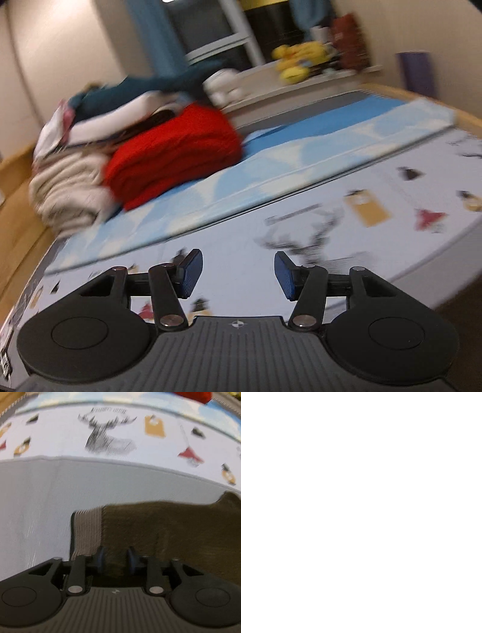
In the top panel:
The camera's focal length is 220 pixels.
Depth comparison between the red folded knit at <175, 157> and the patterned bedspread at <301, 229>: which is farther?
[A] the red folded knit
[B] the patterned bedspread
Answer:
[A] the red folded knit
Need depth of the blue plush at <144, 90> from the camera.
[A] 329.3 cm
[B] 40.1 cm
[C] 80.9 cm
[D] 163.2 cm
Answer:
[C] 80.9 cm
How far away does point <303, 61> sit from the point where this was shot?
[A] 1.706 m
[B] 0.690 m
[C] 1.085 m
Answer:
[C] 1.085 m
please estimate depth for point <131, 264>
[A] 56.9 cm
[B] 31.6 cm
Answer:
[A] 56.9 cm
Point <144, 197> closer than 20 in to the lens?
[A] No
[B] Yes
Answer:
[A] No
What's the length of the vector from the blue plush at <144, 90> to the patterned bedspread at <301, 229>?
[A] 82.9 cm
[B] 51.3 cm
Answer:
[A] 82.9 cm
